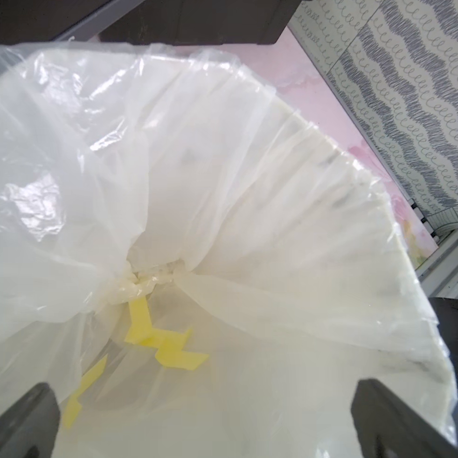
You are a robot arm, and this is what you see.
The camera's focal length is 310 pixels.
<question>What's the left-right separation from the fingertips to the plastic bag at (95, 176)?</question>
<answer>left: 4.9 centimetres</answer>
<question>The plastic bag — how far ahead of the fingertips along the approach axis?</question>
<answer>7.0 centimetres</answer>
